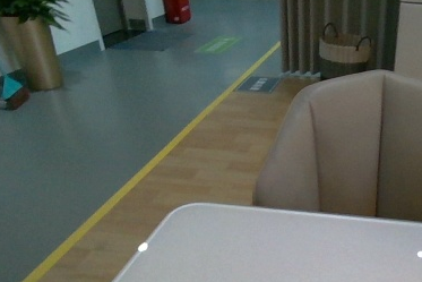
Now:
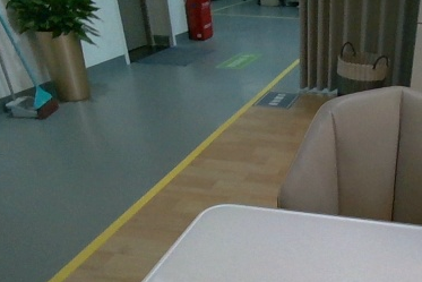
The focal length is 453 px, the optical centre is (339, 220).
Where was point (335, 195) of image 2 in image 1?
[315, 187]
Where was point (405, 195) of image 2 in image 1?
[390, 185]
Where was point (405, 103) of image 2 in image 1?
[387, 88]
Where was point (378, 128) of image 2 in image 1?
[358, 116]
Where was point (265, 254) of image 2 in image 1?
[238, 256]
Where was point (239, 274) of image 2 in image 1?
[209, 280]
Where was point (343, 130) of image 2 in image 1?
[321, 119]
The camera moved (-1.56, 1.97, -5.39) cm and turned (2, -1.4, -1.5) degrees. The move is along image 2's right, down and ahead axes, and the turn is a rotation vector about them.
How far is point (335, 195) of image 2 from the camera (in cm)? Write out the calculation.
In image 1: (315, 187)
Lens distortion: small
Without the rotation = (315, 187) rotated by (-2, 1.4, 1.5) degrees = (327, 202)
Disparity in x = 327 - 335 = -8 px, too small to triangulate
Estimated depth ~ 90.8 cm
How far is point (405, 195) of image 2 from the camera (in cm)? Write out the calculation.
In image 1: (390, 185)
Lens distortion: small
Without the rotation = (390, 185) rotated by (-2, 1.4, 1.5) degrees = (402, 202)
Disparity in y = 202 - 195 = 7 px, too small to triangulate
Estimated depth ~ 89.2 cm
